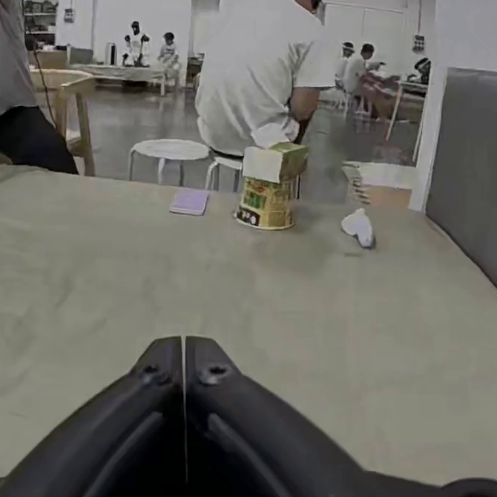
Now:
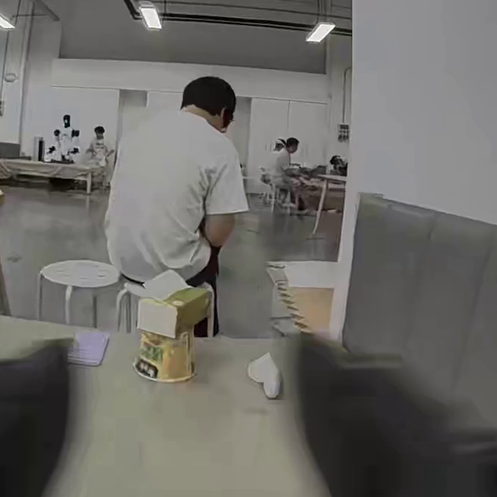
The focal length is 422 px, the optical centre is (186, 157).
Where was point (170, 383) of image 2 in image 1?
[270, 231]
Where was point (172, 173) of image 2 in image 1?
[265, 49]
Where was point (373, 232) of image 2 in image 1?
[461, 104]
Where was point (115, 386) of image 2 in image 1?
[219, 231]
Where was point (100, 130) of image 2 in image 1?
[170, 36]
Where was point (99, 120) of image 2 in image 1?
[169, 26]
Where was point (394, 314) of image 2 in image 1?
[480, 176]
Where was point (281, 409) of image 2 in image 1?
[376, 256]
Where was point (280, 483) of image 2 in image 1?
[380, 313]
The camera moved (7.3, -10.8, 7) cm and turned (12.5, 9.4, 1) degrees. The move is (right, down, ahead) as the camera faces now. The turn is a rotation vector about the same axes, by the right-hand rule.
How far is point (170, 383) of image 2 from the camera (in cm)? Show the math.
Match in image 1: (270, 231)
Lens distortion: too large to triangulate
Depth by eye ≈ 75.3 cm
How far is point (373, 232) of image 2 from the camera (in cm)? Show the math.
Match in image 1: (461, 104)
Lens distortion: too large to triangulate
Depth by eye ≈ 86.5 cm
